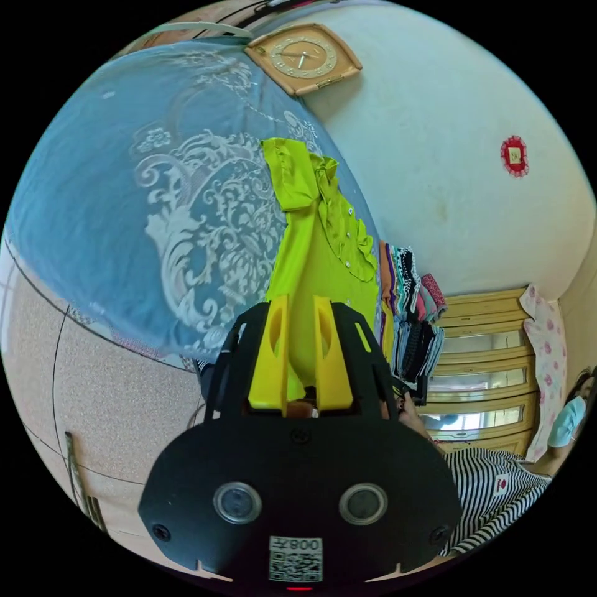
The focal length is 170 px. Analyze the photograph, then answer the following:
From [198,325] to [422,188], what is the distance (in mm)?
1546

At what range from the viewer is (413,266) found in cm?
117.8

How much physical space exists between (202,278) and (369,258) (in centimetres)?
87.2

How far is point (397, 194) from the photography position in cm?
105.3

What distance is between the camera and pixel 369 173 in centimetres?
97.5

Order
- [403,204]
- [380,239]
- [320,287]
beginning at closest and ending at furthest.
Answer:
1. [320,287]
2. [403,204]
3. [380,239]

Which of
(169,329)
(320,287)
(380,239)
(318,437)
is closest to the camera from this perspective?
(318,437)

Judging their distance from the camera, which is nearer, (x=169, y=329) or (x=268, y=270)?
(x=169, y=329)

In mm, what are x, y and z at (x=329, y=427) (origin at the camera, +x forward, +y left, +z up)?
(50, -10, -41)

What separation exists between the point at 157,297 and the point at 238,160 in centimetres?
33.4

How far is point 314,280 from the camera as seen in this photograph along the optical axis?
48.9cm

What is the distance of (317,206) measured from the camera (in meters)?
0.520

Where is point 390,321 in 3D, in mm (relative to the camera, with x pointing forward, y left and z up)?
(1250, -689, -131)

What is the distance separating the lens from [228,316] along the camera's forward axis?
267 mm

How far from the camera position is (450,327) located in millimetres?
1765

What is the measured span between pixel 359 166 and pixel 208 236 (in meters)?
1.228

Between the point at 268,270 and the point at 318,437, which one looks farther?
the point at 268,270

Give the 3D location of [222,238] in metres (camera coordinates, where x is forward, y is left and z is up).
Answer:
(0.270, 0.135, 0.114)

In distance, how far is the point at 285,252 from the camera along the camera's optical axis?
0.393 m

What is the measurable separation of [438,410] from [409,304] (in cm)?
151.1

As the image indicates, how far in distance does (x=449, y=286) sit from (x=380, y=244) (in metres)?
1.389

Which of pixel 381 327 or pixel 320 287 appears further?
pixel 381 327

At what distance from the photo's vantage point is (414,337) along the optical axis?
1.447 meters
